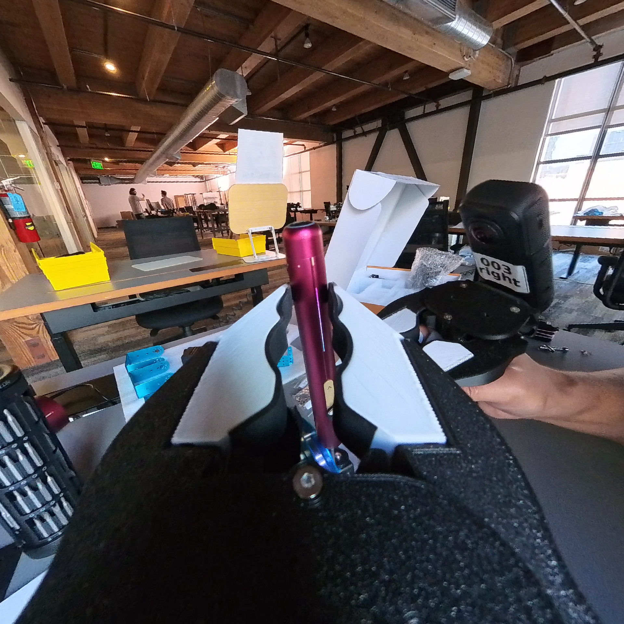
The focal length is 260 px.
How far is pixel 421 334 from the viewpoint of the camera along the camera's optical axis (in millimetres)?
225

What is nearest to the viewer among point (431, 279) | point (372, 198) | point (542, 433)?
point (542, 433)

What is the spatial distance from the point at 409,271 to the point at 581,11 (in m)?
5.652

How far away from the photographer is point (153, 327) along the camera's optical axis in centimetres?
154.3

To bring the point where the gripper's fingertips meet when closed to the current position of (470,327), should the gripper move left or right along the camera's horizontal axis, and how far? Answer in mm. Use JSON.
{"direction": "right", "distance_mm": 111}

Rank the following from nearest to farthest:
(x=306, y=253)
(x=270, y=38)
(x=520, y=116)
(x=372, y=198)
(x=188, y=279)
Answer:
1. (x=306, y=253)
2. (x=372, y=198)
3. (x=188, y=279)
4. (x=270, y=38)
5. (x=520, y=116)

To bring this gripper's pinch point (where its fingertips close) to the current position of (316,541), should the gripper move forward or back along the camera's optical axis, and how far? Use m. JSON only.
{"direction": "back", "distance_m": 0.109}

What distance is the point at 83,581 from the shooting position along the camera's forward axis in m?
0.040

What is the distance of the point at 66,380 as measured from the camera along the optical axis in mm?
505

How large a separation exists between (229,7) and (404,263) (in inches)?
162.81

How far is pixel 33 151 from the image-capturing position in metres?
4.228

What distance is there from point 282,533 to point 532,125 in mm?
6968

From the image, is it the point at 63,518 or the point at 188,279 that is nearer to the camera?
the point at 63,518

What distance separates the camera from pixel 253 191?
4.208 ft

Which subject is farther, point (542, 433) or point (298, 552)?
point (542, 433)

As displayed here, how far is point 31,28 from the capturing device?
3.591 metres

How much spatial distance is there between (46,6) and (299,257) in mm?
5206

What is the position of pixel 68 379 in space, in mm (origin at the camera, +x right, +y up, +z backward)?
(-473, -131, -508)

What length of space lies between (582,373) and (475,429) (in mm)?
265

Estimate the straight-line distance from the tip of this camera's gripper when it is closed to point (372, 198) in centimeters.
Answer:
39.1

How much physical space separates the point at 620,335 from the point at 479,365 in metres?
2.865

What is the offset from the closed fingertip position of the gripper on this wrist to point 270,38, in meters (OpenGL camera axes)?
(-0.573, 3.733, -3.439)

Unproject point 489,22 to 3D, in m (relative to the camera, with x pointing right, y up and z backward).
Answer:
(2.193, 3.577, -3.239)

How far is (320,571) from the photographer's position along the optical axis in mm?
41

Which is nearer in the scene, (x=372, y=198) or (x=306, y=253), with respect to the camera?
(x=306, y=253)

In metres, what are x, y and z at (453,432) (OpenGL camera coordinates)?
(0.035, -0.030, -0.065)

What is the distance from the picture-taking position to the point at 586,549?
23.2 cm
